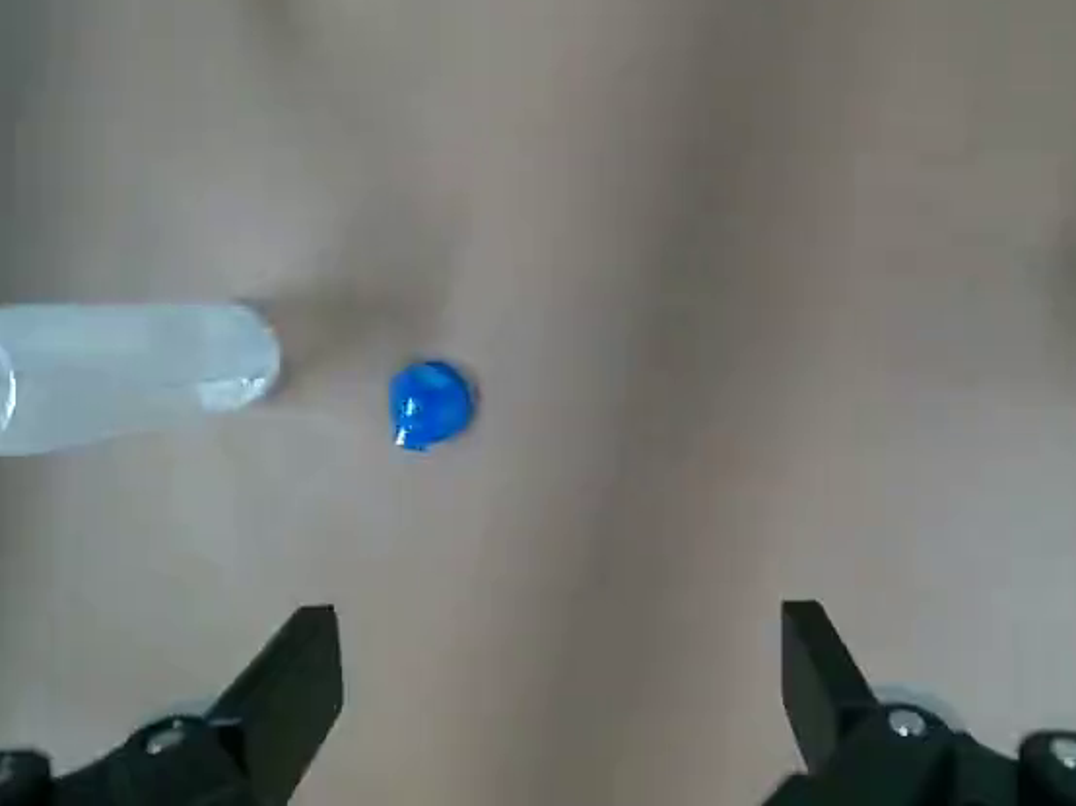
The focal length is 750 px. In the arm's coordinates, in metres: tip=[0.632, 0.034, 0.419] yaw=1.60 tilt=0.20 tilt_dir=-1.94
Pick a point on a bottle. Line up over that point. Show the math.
Bottle: pixel (76, 373)
Where the gripper would land: (700, 395)
Offset right in the image ~ -0.352 m
Offset up in the image ~ 0.029 m
Image right, in the arm's axes = (cos(yaw), sin(yaw)) = (cos(1.60), sin(1.60)) = (-0.029, 1.000)
Image up, in the arm's axes = (-sin(yaw), cos(yaw)) = (-1.000, -0.029)
Move = offset right * image right + offset up * image up = -0.352 * (-0.029, 1.000) + 0.029 * (-1.000, -0.029) = (-0.019, -0.353) m
New position = tip + move = (0.632, 0.034) + (-0.019, -0.353) = (0.613, -0.319) m
Distance to move = sqrt((-0.019)**2 + (-0.353)**2) = 0.354 m
Lined up before moving (within 0.02 m)? 0.354 >= 0.02, so no
